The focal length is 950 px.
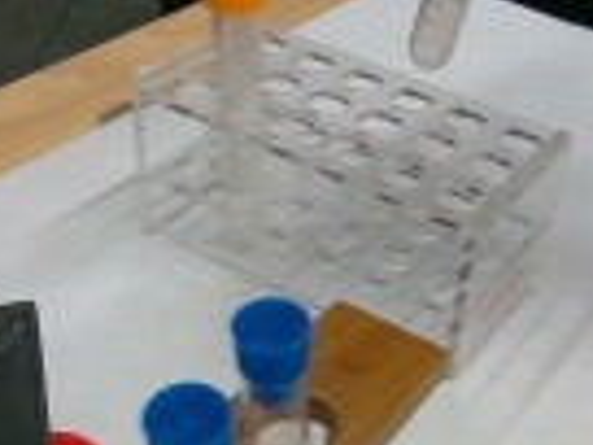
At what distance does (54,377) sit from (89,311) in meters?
0.036

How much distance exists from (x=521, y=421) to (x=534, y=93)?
0.858ft

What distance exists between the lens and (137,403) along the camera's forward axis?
340 millimetres

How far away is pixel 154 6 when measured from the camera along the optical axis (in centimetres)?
213.7

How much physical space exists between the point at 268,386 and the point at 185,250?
0.224 meters

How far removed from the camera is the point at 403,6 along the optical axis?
632mm

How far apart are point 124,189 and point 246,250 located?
8.5 cm

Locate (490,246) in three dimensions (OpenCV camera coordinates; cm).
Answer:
(7.0, 0.9, 33.7)

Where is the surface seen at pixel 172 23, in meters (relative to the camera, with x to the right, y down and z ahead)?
(-0.079, -0.128, 0.646)

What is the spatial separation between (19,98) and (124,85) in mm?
59

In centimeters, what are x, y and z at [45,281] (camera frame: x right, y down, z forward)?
(-9.9, 2.5, 39.4)

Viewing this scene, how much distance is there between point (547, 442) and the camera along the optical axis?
32.7 centimetres

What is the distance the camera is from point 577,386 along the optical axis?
1.149ft

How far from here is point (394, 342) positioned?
9.55 inches

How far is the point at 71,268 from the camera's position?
401mm

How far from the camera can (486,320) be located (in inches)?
14.11

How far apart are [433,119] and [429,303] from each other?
0.074 m

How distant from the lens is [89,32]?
6.673 ft
